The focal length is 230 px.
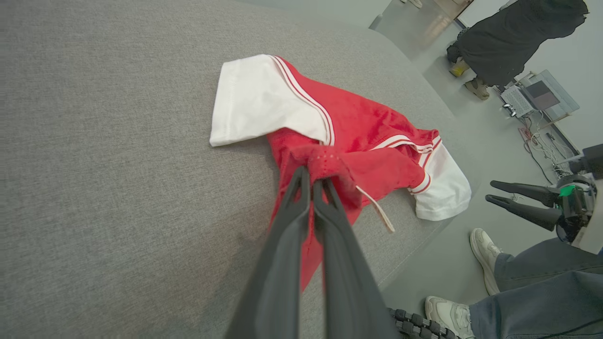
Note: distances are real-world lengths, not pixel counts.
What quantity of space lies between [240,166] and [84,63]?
0.535 ft

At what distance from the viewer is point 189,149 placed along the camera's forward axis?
20.0 centimetres

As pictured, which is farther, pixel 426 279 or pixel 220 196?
pixel 426 279

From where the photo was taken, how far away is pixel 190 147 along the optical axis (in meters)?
0.202

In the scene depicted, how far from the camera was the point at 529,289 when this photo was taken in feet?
1.723

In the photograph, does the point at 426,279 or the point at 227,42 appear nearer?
the point at 227,42

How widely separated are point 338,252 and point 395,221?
25.8 centimetres

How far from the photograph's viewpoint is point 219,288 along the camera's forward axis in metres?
0.170

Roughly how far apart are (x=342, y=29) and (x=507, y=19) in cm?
152.5

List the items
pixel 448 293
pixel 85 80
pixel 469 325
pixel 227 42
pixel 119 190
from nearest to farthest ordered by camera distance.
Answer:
pixel 119 190 < pixel 85 80 < pixel 227 42 < pixel 469 325 < pixel 448 293

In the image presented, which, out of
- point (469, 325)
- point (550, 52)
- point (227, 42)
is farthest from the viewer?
point (550, 52)

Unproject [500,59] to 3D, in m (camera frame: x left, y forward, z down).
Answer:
(-1.297, 1.425, -0.667)

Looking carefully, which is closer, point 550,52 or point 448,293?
point 448,293

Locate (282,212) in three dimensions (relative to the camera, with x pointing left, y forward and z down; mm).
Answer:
(6, 78, 17)

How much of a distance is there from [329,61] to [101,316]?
1.302 feet

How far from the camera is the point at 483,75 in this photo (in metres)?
1.533

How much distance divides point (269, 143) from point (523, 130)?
2.915 m

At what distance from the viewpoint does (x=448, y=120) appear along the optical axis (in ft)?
1.649

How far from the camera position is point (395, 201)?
30.5 cm

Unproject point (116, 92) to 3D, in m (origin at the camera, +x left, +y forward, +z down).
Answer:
(0.158, 0.193, -0.061)

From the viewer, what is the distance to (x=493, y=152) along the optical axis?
152.3 cm

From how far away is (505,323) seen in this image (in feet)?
1.790

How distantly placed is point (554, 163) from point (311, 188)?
3.149m
